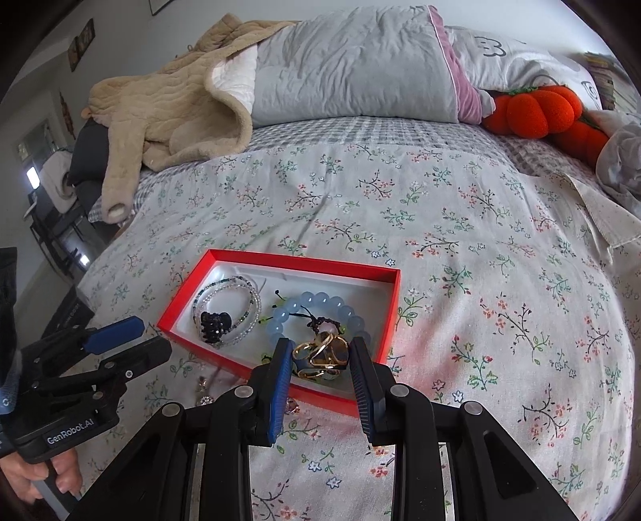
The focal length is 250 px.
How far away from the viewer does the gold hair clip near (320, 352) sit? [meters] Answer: Estimated at 0.133 m.
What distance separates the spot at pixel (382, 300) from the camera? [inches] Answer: Somewhere near 6.4 in.
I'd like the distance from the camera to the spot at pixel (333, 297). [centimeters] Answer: Maybe 17.1 cm.
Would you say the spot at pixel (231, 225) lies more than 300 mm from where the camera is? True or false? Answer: True.
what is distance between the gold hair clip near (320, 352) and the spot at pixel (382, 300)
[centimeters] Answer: ~5.6 cm
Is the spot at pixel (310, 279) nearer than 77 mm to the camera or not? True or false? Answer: False.
